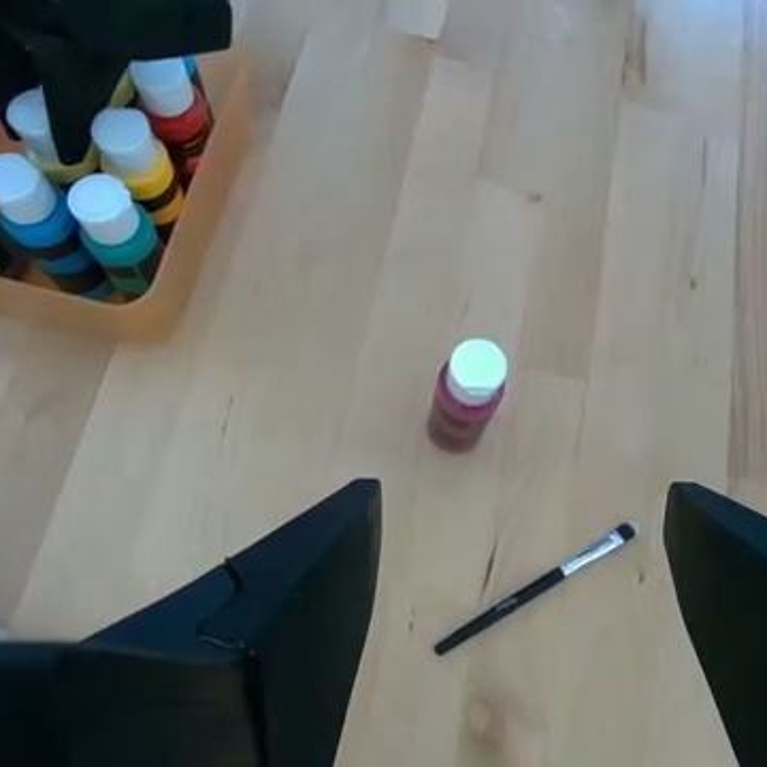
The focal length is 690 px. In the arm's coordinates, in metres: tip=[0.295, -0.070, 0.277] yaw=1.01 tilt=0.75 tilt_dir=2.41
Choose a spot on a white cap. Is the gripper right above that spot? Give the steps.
White cap: at (478, 369)
Going straight down, the gripper lands at: (398, 625)
Gap right in the picture ≈ 0.027 m
Gap up in the picture ≈ 0.107 m
Picture right, in the arm's axes = (cos(yaw), sin(yaw)) = (cos(1.01), sin(1.01)) = (0.532, 0.847)
Picture up, in the arm's axes = (-sin(yaw), cos(yaw)) = (-0.847, 0.532)
Move = gap right * picture right + gap up * picture up = 0.027 * (0.532, 0.847) + 0.107 * (-0.847, 0.532) = (-0.076, 0.080) m
New position = tip + move = (0.295, -0.070) + (-0.076, 0.080) = (0.219, 0.010) m
Length of the move = sqrt((-0.076)^2 + 0.080^2) = 0.110 m
Lined up (within 0.02 m)? 0.110 >= 0.02, so no
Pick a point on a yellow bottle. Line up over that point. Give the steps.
Yellow bottle: at (137, 160)
Going straight down, the gripper lands at: (398, 625)
Gap right in the picture ≈ -0.145 m
Gap up in the picture ≈ 0.215 m
Picture right, in the arm's axes = (cos(yaw), sin(yaw)) = (cos(1.01), sin(1.01)) = (0.532, 0.847)
Picture up, in the arm's axes = (-sin(yaw), cos(yaw)) = (-0.847, 0.532)
Move = gap right * picture right + gap up * picture up = -0.145 * (0.532, 0.847) + 0.215 * (-0.847, 0.532) = (-0.259, -0.008) m
New position = tip + move = (0.295, -0.070) + (-0.259, -0.008) = (0.036, -0.078) m
Length of the move = sqrt((-0.259)^2 + (-0.008)^2) = 0.259 m
Lined up to begin with (within 0.02 m)? 0.259 >= 0.02, so no
